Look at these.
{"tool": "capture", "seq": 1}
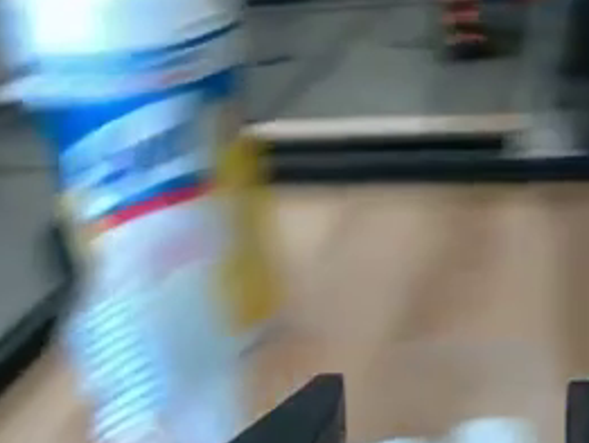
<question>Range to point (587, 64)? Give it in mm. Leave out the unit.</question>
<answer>552</answer>
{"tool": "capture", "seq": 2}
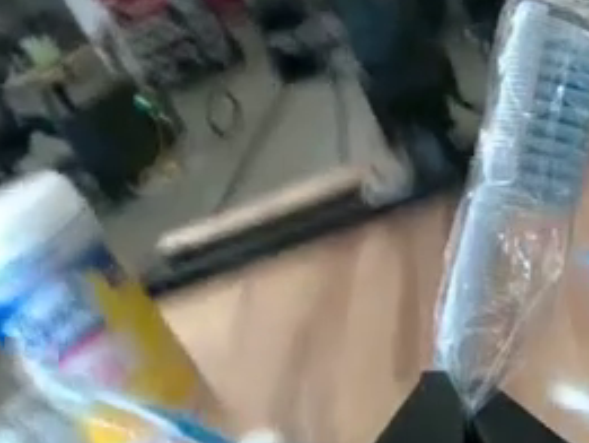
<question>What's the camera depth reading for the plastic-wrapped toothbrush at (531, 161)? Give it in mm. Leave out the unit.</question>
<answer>108</answer>
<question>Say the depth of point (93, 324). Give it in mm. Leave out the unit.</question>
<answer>545</answer>
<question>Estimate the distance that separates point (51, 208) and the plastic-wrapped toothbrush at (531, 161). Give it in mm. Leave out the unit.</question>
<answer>484</answer>
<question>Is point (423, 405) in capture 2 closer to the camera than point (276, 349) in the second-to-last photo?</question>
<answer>yes</answer>
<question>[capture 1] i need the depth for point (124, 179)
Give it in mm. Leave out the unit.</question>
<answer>382</answer>
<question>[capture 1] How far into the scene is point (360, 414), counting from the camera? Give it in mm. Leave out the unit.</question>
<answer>369</answer>
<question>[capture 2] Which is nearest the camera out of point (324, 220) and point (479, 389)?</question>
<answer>point (479, 389)</answer>
